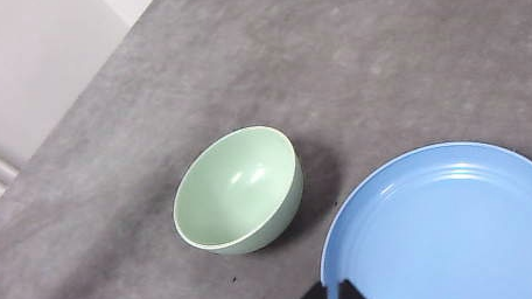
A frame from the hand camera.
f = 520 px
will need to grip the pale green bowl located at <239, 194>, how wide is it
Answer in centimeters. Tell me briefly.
About 13.1 cm across.
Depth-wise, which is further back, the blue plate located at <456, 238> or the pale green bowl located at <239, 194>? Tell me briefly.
The pale green bowl, it's more distant.
